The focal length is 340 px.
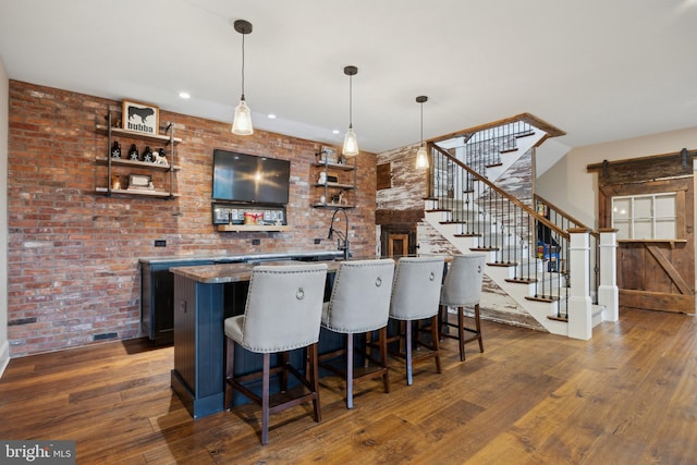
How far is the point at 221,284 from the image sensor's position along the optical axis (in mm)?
2295

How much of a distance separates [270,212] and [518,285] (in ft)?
11.4

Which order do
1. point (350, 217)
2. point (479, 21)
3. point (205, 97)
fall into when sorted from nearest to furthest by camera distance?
1. point (479, 21)
2. point (205, 97)
3. point (350, 217)

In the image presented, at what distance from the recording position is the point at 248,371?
2.40 meters

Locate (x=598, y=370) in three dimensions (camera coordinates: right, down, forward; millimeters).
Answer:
(2127, 1177, 2930)

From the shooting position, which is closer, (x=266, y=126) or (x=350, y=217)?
(x=266, y=126)

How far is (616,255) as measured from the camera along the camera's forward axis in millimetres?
5629

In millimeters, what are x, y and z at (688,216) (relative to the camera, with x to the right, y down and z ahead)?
(4905, -235, 4961)

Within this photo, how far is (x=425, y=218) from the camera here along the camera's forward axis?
5.48 m

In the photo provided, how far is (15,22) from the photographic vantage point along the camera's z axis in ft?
8.02

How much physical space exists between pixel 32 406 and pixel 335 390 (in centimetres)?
205

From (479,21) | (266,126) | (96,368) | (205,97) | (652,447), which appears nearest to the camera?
(652,447)

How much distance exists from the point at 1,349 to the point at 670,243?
812cm

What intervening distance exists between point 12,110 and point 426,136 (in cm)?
487

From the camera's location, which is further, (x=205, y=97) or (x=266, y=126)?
(x=266, y=126)

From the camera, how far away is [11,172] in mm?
3299

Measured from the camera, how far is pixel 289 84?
3.47 metres

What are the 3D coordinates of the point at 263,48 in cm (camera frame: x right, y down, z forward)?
(-69, -149, 279)

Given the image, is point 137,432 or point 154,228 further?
point 154,228

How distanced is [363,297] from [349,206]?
3.50 m

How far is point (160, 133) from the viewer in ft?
13.6

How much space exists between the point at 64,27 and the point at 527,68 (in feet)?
12.3

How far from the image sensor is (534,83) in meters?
3.41
